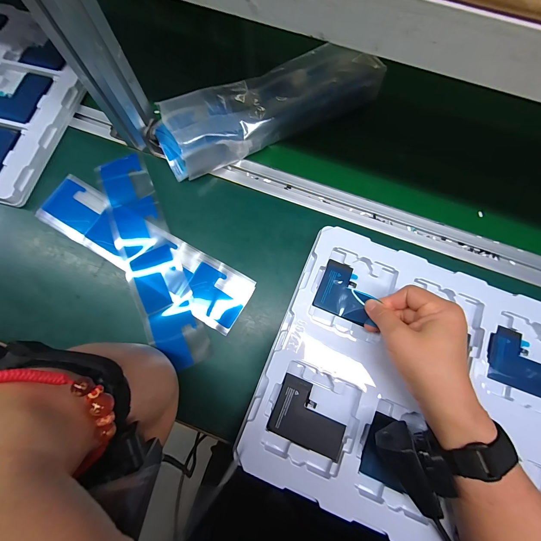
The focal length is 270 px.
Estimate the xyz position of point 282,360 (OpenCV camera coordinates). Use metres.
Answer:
(0.013, 0.097, 0.286)

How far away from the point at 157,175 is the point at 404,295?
345mm

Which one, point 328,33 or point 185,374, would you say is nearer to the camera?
point 328,33

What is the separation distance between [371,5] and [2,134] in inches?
19.10

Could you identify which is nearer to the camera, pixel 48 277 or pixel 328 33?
pixel 328 33

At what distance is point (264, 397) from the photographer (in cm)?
27.8

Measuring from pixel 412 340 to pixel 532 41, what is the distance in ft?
0.713

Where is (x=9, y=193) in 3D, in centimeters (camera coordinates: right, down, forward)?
(-33.8, -10.0, 34.4)

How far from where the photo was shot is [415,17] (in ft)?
0.570

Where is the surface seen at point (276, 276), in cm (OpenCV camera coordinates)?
(0.8, 0.7, 33.5)

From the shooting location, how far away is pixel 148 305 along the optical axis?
1.058 ft

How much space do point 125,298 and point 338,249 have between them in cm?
26.6

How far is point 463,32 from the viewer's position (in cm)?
17.3

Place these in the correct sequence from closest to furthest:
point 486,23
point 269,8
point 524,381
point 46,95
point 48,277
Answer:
point 486,23, point 269,8, point 524,381, point 48,277, point 46,95

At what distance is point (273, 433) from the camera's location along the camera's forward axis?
0.277 m

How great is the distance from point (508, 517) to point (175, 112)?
505 mm

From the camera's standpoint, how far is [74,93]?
390 millimetres

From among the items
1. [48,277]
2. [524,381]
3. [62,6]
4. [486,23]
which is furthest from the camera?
[48,277]

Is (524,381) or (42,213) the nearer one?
(524,381)

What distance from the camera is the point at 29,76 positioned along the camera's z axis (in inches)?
15.63

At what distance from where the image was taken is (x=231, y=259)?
13.44 inches

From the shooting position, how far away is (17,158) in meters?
0.357

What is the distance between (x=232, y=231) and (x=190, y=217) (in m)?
0.060
